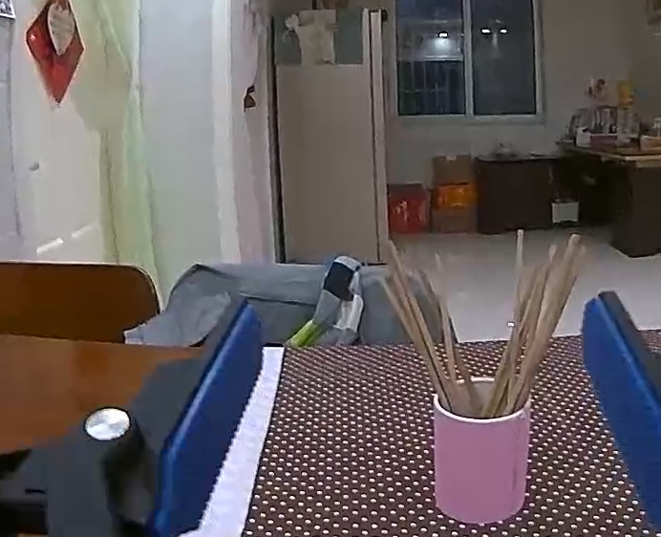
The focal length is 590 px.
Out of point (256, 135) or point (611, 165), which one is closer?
point (256, 135)

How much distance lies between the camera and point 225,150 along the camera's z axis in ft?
7.837

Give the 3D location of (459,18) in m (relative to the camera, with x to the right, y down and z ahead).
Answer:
(1.114, -2.179, 4.726)

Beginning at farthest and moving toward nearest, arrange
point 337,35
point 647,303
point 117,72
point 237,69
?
point 337,35, point 647,303, point 237,69, point 117,72

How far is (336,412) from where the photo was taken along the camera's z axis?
675 millimetres

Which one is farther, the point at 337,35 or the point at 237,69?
the point at 337,35

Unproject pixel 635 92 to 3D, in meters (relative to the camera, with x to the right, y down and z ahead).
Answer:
(2.727, -1.517, 4.577)

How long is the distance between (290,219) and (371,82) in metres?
1.083

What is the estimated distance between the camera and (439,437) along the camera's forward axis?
18.36 inches

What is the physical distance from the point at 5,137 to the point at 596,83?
487.2 cm

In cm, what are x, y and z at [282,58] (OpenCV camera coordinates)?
(-35.0, -139.9, 379.2)

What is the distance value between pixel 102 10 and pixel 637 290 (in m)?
3.039

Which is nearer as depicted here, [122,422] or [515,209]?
[122,422]

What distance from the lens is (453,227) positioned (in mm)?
4939

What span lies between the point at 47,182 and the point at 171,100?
74.7 cm

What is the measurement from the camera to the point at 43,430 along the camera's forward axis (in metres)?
0.619

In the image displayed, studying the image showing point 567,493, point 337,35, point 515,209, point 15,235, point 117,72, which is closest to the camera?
point 567,493

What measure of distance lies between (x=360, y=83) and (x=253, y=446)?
3497 mm

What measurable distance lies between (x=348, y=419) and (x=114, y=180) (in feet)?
6.410

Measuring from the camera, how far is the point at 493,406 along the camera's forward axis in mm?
487

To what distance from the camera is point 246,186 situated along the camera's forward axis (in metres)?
2.787

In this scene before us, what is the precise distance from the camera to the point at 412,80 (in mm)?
4908

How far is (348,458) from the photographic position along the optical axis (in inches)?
22.73
